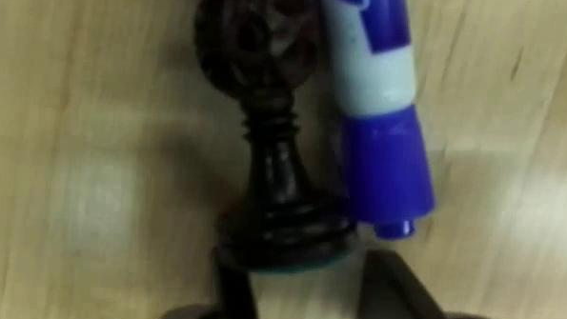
The estimated depth of pixel (42,148) from the camera is 16.1 cm.
Measured point to point, pixel (219,114) and pixel (455,92) are 5.3 cm apart.
Looking through the camera, pixel (13,135) is about 16.0 cm away.
The range from the camera to pixel (186,98) is 16.1 cm.
Measured point to point, pixel (42,148) and pixel (13,135) are 0.7 cm apart.
